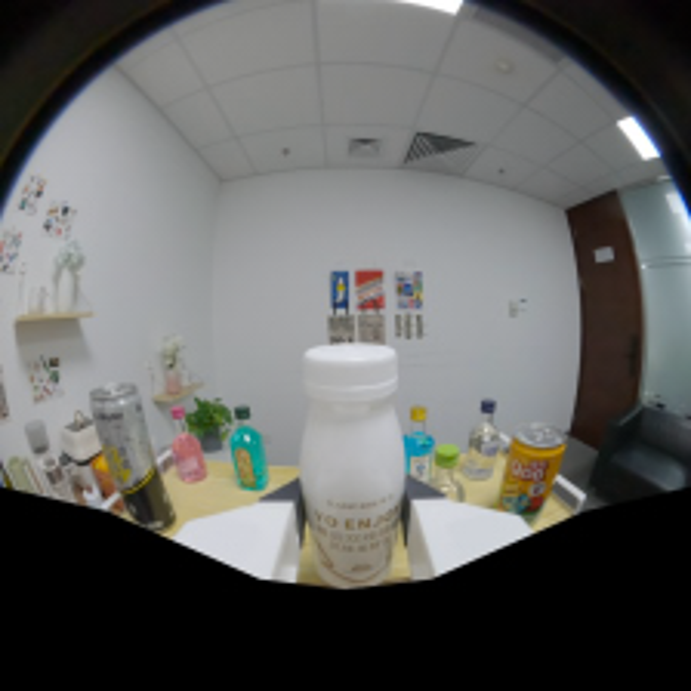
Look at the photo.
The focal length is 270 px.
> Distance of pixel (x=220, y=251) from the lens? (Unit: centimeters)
It's about 192.0cm away.
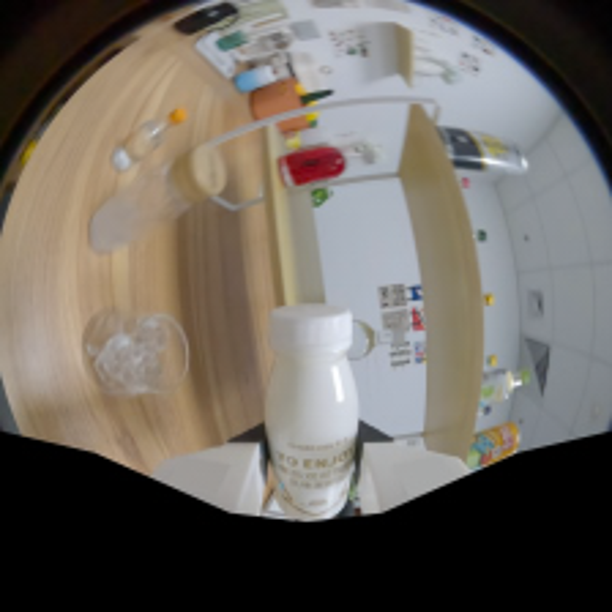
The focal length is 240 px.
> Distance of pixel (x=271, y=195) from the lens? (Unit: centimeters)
It's about 20.1cm away.
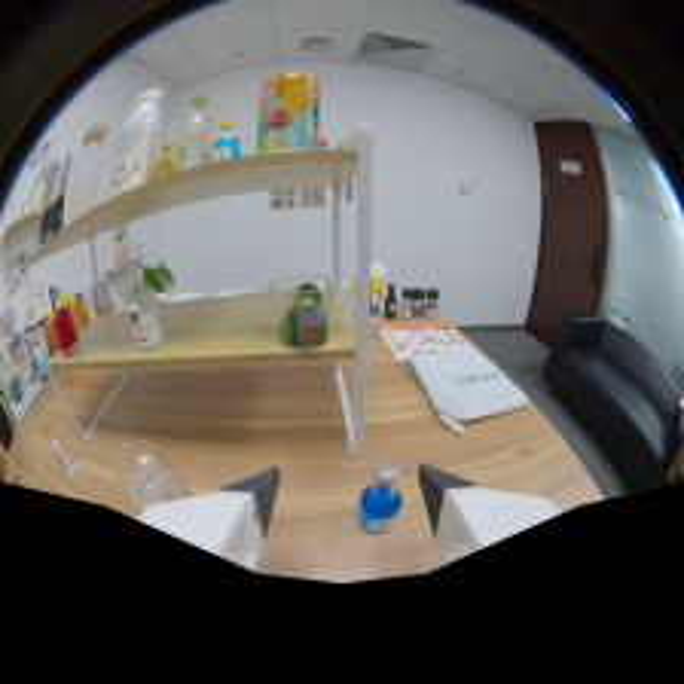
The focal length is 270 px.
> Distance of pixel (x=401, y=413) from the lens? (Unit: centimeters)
It's about 39.3cm away.
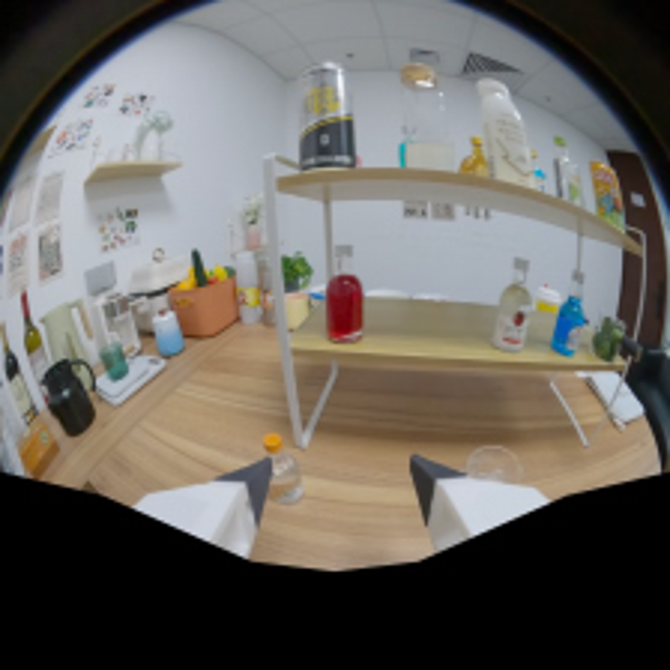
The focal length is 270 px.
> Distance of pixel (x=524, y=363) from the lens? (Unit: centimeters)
It's about 21.4cm away.
